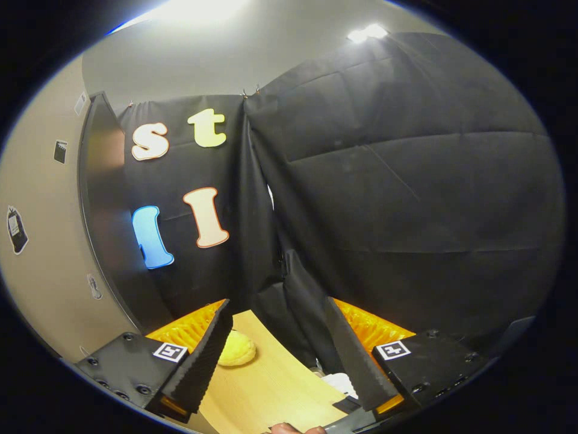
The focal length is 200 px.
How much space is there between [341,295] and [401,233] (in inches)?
14.63

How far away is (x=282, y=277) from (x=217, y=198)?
0.531m

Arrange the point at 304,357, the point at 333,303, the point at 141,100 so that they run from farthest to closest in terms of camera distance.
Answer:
the point at 304,357 > the point at 141,100 > the point at 333,303

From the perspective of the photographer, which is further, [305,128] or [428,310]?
[305,128]

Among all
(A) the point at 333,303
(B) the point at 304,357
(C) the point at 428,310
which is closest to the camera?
(A) the point at 333,303

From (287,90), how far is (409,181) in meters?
0.647

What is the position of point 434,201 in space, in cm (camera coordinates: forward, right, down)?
(39.9, 38.3, -4.8)

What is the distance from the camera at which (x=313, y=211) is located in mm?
691

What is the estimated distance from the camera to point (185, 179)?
0.733 metres

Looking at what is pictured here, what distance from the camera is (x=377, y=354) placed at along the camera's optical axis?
61mm

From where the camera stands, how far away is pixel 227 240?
2.778 feet

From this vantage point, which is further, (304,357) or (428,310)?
(304,357)

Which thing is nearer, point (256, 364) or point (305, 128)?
point (256, 364)

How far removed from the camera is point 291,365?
0.416 m

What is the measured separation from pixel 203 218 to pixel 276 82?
804 millimetres

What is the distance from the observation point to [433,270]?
1.358 ft

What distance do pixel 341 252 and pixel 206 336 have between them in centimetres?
59.8

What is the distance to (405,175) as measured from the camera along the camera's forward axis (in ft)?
1.455

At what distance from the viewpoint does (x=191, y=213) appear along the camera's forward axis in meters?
0.747

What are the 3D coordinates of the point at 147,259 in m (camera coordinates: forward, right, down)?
(0.588, -0.549, 0.186)

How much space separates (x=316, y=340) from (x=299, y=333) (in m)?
0.110

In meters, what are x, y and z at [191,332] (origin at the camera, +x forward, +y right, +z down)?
(0.085, -0.057, 0.079)

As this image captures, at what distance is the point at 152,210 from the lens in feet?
2.013
